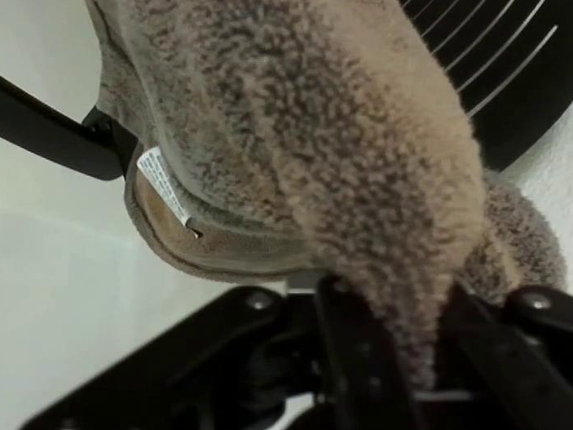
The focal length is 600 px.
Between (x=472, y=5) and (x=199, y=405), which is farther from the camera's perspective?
(x=472, y=5)

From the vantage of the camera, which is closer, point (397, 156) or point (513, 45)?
point (397, 156)

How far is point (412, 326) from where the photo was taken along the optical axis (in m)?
0.119

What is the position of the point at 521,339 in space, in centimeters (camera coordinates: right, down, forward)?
(4.0, 2.1, 10.6)

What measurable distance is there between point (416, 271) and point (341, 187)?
2.3cm

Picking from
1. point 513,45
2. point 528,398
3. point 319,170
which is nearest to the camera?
point 528,398

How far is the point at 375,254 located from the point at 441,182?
0.063ft

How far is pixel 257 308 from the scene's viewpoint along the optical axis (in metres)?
0.118

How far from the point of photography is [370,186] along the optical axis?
123 mm

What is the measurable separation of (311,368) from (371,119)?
53 mm

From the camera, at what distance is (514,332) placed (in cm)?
10.7

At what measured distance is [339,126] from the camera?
0.406ft

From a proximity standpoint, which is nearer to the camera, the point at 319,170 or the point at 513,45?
the point at 319,170

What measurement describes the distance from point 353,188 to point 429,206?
1.6 centimetres

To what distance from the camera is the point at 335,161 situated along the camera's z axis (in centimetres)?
12.5

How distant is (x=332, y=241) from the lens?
0.125m

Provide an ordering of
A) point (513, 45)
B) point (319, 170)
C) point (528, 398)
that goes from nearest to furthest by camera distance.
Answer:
point (528, 398) < point (319, 170) < point (513, 45)

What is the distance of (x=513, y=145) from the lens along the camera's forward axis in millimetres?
514

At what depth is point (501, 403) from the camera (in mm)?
90

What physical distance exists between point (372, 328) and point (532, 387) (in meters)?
0.027

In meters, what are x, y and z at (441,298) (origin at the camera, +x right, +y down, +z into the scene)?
(0.032, 0.017, 0.125)

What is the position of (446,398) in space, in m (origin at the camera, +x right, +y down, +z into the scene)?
(0.026, 0.030, 0.100)
